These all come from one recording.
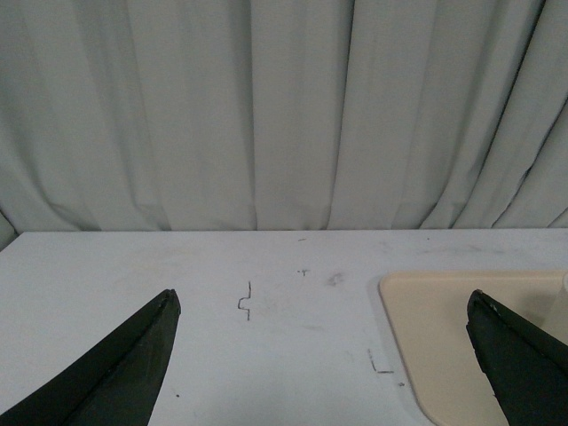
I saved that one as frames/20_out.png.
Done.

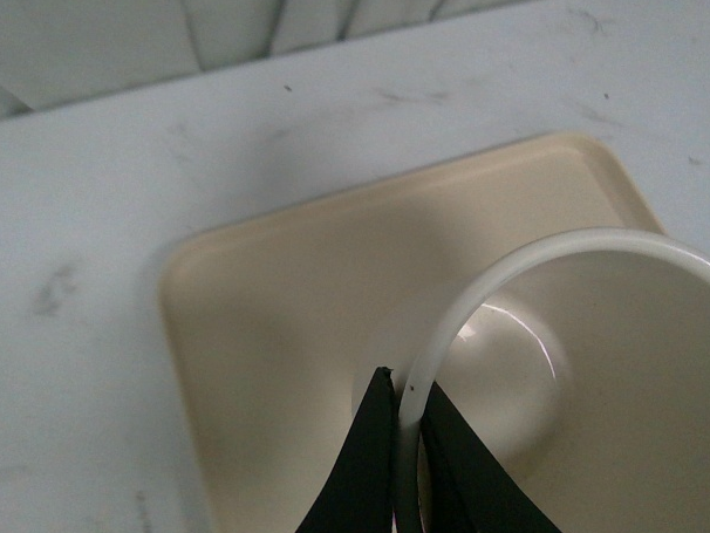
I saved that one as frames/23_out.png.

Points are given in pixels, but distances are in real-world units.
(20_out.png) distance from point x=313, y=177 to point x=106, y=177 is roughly 30.4 cm
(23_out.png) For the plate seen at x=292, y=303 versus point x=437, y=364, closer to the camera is point x=437, y=364.
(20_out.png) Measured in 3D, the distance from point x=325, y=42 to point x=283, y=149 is 14.5 cm.
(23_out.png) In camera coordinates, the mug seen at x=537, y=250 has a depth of 8.8 cm.
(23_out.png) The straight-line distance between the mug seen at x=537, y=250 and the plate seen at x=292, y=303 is 18.7 cm.
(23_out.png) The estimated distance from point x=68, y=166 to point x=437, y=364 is 28.6 cm.
